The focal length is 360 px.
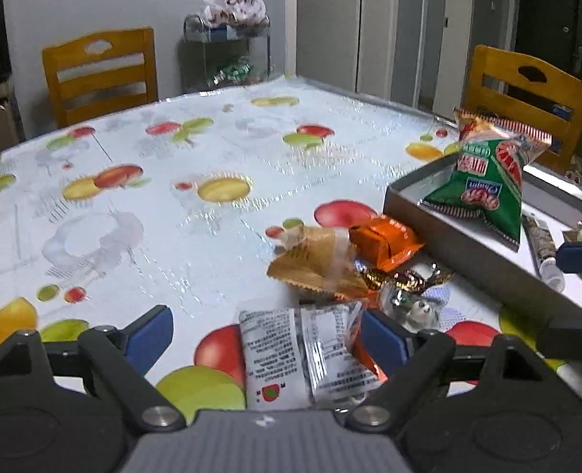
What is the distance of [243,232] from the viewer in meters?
0.304

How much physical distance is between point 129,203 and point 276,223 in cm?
15.4

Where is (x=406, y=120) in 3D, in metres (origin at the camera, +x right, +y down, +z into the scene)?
(0.185, -0.182, 0.526)

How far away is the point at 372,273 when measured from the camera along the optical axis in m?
0.255

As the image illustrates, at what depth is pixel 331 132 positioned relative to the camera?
1.642 feet

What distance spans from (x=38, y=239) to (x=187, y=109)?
0.389m

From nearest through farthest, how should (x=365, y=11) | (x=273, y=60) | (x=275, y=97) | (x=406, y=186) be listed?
(x=406, y=186), (x=275, y=97), (x=273, y=60), (x=365, y=11)

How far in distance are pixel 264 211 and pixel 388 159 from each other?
0.649ft

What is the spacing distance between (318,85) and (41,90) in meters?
1.114

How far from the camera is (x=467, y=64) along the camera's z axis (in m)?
2.805

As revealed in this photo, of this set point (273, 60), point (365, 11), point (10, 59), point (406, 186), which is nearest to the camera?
point (406, 186)

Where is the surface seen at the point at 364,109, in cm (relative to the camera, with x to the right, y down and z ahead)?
(12.7, -21.5, 57.2)

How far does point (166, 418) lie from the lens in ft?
0.191

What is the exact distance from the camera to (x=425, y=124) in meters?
0.507

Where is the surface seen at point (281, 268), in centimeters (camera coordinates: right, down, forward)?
(-0.6, 1.9, 21.6)

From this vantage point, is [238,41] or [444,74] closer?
[238,41]

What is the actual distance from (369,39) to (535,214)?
2.318 m

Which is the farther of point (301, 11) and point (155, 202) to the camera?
point (301, 11)

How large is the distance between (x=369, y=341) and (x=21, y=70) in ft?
4.824

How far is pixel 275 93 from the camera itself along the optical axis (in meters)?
0.668

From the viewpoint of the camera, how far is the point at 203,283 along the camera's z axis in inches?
9.98

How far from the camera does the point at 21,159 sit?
16.86 inches

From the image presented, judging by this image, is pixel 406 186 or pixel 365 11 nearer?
pixel 406 186
